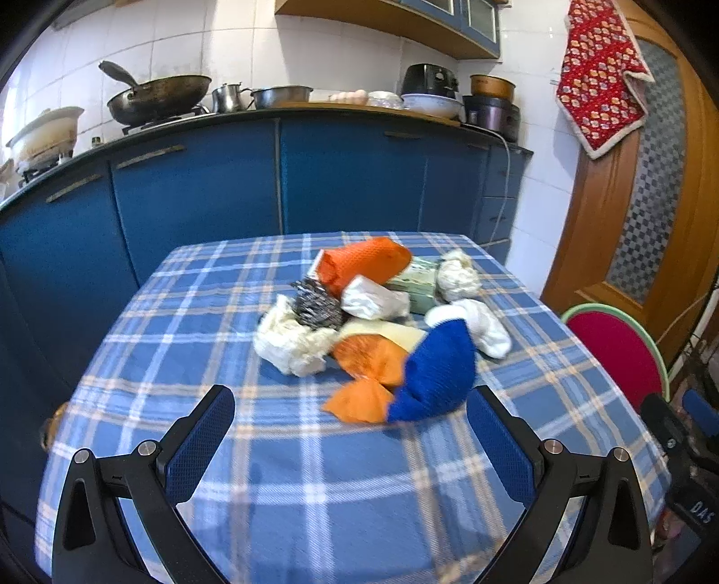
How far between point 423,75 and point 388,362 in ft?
3.781

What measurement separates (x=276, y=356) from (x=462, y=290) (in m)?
0.202

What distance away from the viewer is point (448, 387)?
0.529 ft

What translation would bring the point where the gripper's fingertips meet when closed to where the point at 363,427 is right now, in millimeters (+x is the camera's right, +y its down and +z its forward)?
(7, 48, 48)

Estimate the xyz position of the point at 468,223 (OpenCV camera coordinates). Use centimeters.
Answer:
(47.3, -34.1, 104.2)

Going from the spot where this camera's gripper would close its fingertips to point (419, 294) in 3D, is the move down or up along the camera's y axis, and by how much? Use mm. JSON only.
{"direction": "up", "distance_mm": 47}

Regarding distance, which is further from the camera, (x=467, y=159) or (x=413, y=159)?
(x=467, y=159)

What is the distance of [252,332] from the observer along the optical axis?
257 millimetres

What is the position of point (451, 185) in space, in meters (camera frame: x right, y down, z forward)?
(0.345, -0.428, 0.872)

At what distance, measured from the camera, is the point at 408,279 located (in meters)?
0.294

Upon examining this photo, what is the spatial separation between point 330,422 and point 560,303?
141.7 centimetres

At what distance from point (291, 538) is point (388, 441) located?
9.1 cm

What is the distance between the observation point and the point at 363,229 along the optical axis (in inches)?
30.50

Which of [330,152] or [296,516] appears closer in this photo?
[296,516]

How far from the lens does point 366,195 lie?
71.8 cm

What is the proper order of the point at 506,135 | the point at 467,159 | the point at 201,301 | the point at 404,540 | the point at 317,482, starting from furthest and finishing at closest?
the point at 506,135 → the point at 467,159 → the point at 201,301 → the point at 317,482 → the point at 404,540

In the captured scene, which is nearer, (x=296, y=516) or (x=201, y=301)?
(x=296, y=516)

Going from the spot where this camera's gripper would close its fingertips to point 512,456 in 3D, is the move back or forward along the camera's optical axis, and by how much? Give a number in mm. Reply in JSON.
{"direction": "back", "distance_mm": 64}

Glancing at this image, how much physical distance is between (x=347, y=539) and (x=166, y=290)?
35.5cm

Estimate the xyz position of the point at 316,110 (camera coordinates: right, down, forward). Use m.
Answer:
(-0.085, -0.446, 0.514)

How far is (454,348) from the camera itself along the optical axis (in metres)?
0.183

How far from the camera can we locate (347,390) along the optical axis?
19.1 cm

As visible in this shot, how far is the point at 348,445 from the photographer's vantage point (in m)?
0.168

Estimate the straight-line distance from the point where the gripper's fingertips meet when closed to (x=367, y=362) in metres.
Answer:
0.066

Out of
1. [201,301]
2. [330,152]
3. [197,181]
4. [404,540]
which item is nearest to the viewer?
[404,540]

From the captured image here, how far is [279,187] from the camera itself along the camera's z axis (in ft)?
1.911
